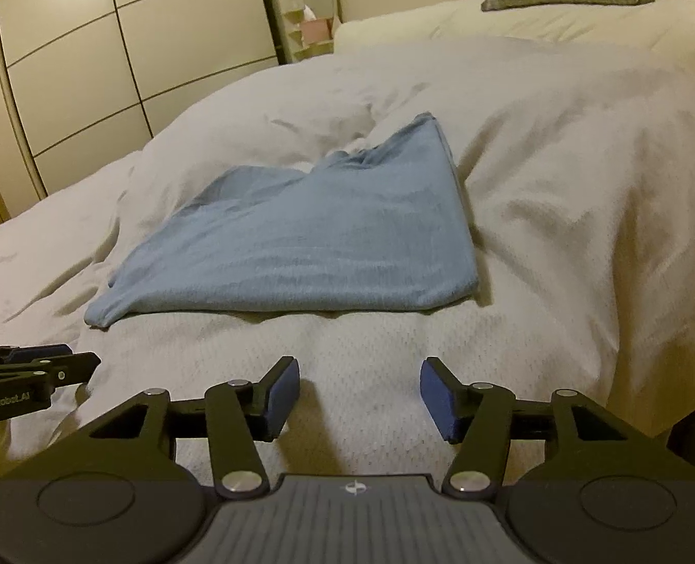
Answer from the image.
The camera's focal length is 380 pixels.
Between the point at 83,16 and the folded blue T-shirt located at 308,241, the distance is 238.1 cm.
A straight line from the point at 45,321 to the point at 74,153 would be 205.8 cm long.
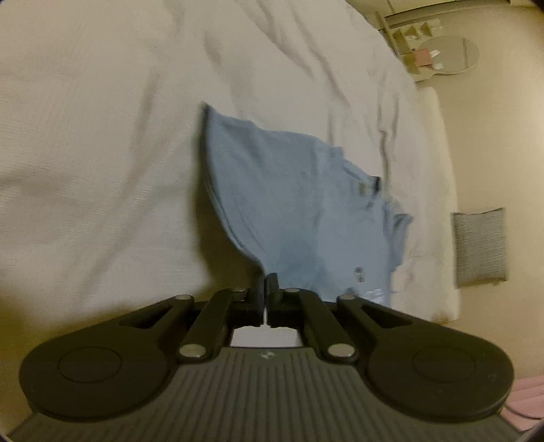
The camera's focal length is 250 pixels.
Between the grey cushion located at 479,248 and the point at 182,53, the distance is 163.8 cm.
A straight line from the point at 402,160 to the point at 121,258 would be 72.4 cm long.
